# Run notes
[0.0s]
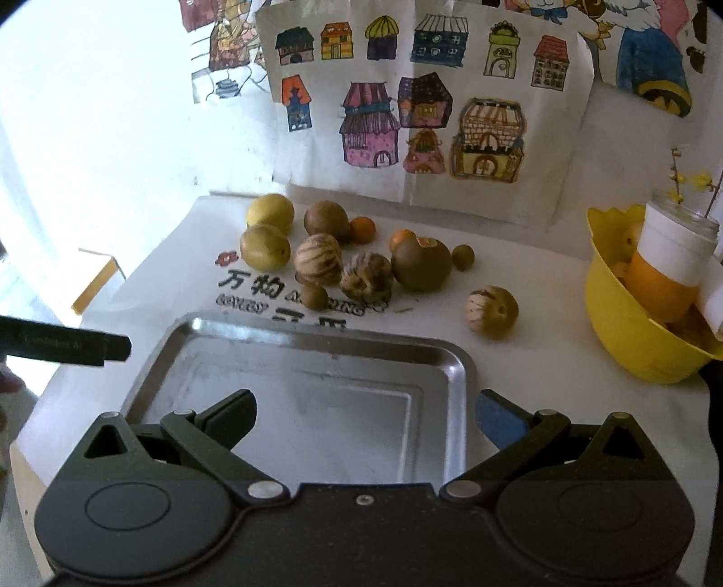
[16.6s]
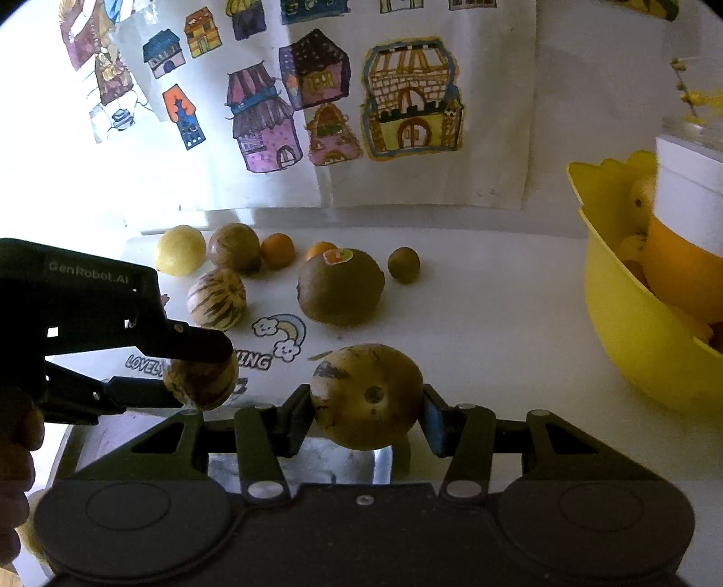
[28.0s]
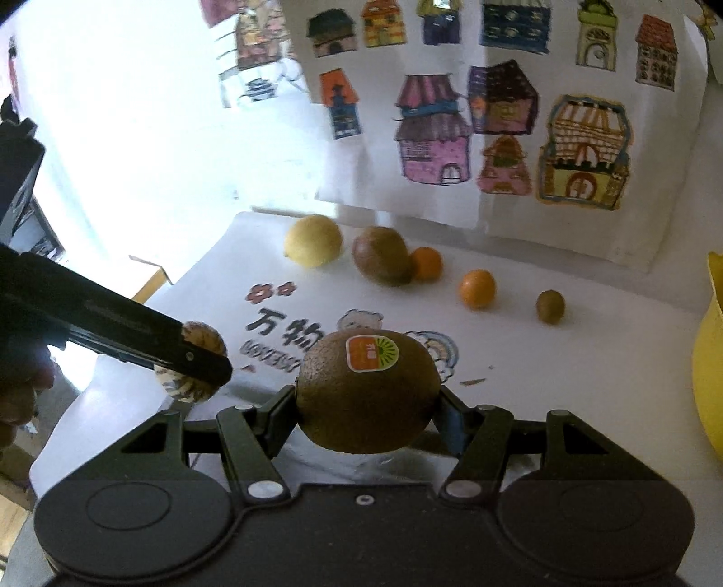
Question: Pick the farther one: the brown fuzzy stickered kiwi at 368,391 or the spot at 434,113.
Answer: the spot at 434,113

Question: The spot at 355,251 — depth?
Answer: 32.6 centimeters

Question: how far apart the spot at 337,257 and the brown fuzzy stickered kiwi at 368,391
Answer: 27.8 centimeters

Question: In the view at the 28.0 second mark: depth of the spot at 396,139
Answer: 30.1 centimeters

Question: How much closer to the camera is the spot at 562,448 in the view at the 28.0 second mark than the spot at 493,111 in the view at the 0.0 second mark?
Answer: 23.1 centimeters

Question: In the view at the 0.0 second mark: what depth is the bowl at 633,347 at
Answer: 22.5 centimeters

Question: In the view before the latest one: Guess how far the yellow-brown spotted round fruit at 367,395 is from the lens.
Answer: 11.7 centimeters

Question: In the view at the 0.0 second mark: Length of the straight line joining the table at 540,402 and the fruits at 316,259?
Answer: 25.4 centimeters

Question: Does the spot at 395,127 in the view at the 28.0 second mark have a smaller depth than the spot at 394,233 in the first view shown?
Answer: yes

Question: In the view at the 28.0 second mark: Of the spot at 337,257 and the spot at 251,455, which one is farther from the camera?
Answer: the spot at 337,257

